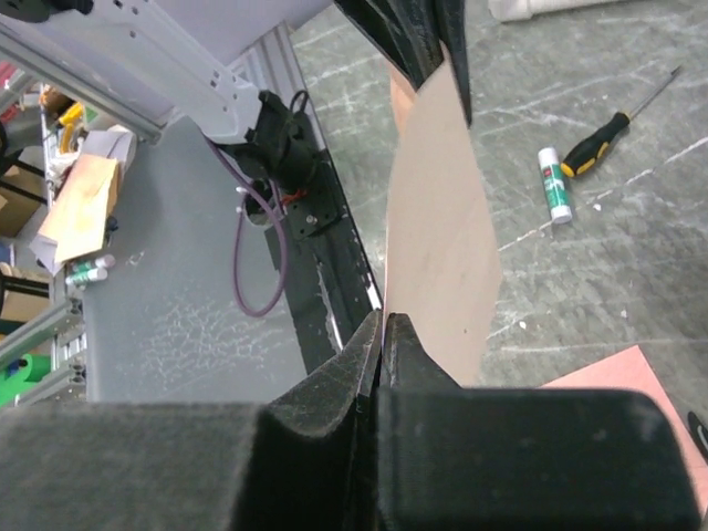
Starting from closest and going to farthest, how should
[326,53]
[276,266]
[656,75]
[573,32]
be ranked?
[656,75] < [573,32] < [276,266] < [326,53]

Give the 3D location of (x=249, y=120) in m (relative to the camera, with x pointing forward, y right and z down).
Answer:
(0.529, -0.111, -0.156)

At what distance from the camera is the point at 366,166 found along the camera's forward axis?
63.3 cm

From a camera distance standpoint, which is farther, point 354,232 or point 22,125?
point 22,125

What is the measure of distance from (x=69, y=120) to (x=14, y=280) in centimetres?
65.3

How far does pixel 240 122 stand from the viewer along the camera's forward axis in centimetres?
51.9

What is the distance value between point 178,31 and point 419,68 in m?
0.36

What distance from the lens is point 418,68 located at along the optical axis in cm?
17.1

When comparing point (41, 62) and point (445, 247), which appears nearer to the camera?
point (445, 247)

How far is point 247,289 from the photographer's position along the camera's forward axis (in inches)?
26.50

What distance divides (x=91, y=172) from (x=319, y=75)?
1.441 feet

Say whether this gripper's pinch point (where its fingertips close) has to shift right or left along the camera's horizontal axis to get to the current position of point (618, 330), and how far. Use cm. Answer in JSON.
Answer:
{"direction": "right", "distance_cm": 23.7}

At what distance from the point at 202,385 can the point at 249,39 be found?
1.836ft

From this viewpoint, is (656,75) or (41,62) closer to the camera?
(656,75)

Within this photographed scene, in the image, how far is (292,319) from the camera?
24.38 inches

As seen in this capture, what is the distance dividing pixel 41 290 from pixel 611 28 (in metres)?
1.61

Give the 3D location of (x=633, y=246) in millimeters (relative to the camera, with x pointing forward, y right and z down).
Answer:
(437, 271, -19)

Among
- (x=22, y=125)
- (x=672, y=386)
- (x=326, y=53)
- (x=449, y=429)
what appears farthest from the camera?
(x=22, y=125)

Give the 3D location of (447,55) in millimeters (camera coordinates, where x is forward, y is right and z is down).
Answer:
(164, 33, -73)

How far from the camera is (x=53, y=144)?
1.08 meters

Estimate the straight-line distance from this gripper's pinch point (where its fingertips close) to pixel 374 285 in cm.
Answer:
42.7

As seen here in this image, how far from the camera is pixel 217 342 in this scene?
0.67 m

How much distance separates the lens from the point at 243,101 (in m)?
0.52

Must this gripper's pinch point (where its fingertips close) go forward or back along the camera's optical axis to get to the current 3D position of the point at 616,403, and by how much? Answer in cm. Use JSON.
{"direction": "back", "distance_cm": 11.7}

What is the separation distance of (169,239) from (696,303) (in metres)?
0.71

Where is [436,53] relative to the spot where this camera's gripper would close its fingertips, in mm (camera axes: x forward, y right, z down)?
(13, 17, -91)

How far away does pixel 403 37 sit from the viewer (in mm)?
172
